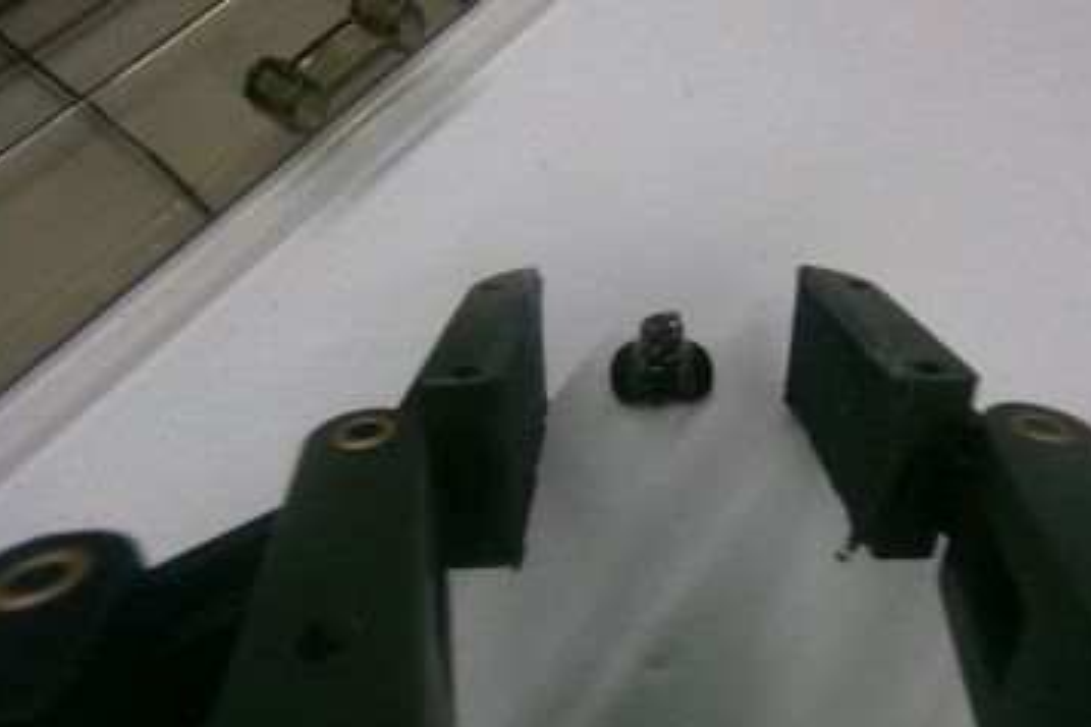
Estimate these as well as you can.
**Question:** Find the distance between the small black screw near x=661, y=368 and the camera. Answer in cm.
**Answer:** 10.7 cm.

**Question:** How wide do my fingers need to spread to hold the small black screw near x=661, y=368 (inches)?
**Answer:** 0.6 in.

